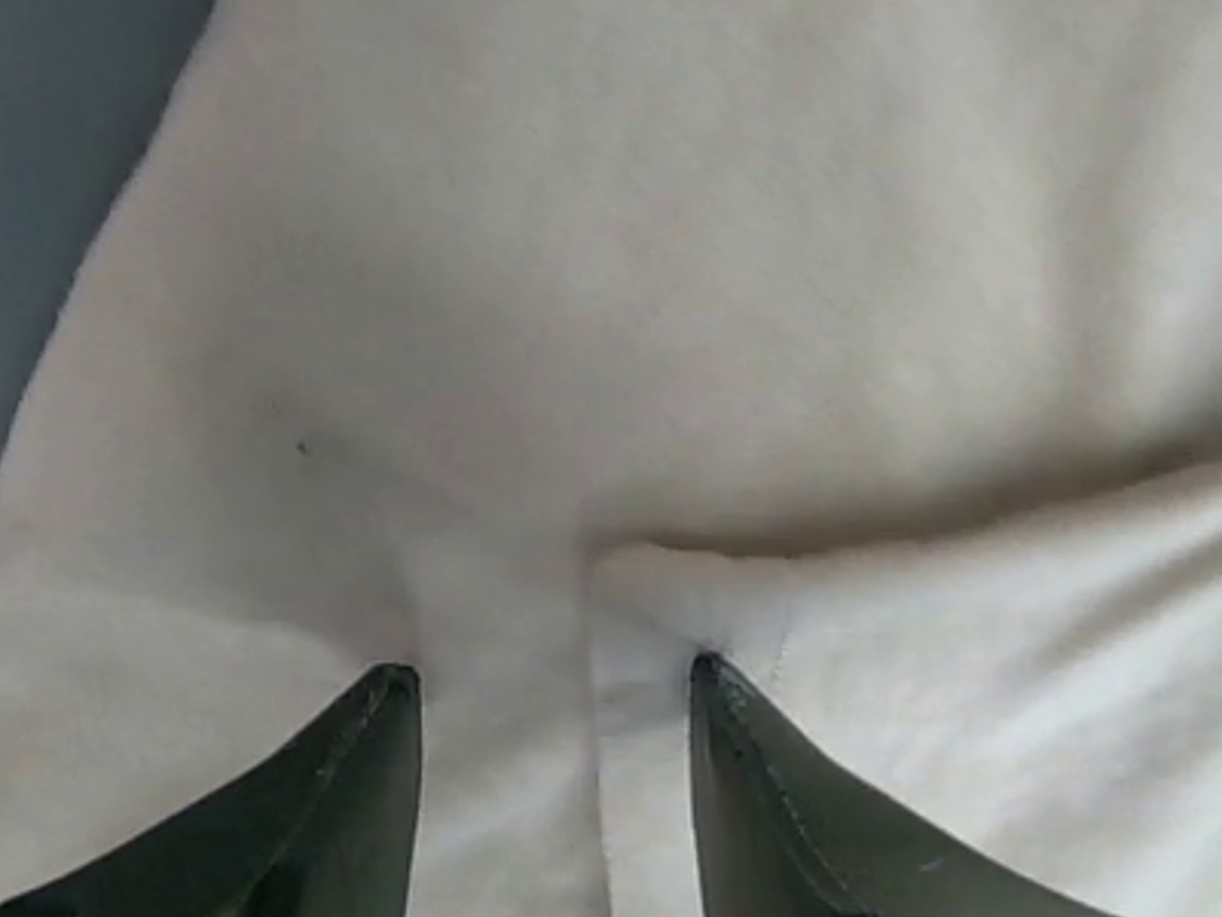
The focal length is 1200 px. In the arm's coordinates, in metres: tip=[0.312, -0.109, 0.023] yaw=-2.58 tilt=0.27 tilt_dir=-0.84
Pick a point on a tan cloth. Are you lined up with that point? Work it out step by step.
Tan cloth: pixel (771, 197)
Where the gripper would land: (551, 654)
Offset right in the picture ≈ 0.023 m
Offset up in the picture ≈ 0.060 m
Picture right, in the arm's axes = (cos(yaw), sin(yaw)) = (cos(-2.58), sin(-2.58)) = (-0.846, -0.533)
Picture up, in the arm's axes = (-sin(yaw), cos(yaw)) = (0.533, -0.846)
Move = offset right × picture right + offset up × picture up = 0.023 × (-0.846, -0.533) + 0.060 × (0.533, -0.846) = (0.013, -0.063) m
Goal = tip + move = (0.312, -0.109) + (0.013, -0.063) = (0.325, -0.172) m
Distance to move = √(0.013² + (-0.063)²) = 0.064 m
Lined up (within 0.02 m)? 0.064 ≥ 0.02, so no
